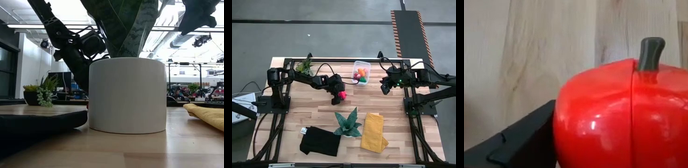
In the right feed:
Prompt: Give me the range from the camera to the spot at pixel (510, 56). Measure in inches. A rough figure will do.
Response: about 5 inches

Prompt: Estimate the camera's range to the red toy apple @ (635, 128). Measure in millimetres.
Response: about 69 millimetres

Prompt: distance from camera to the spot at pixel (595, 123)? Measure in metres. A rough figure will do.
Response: about 0.07 metres

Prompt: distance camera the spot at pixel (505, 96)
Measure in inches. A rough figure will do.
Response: about 5 inches

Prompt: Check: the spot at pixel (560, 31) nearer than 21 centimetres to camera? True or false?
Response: true

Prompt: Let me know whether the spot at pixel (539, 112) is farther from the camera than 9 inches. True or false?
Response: false

